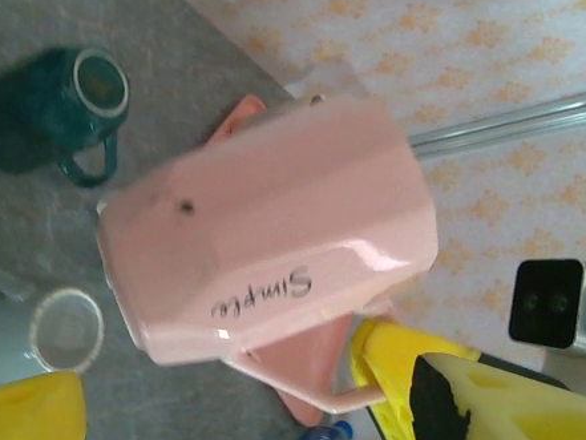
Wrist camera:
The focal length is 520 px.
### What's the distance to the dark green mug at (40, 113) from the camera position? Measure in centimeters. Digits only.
33.0

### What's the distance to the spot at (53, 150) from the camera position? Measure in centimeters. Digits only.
35.9

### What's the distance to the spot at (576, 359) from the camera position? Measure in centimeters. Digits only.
24.9

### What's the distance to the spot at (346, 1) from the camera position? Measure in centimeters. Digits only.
63.7

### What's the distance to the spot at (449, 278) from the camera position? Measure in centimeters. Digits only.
84.0

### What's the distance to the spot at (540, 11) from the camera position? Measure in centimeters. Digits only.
64.9

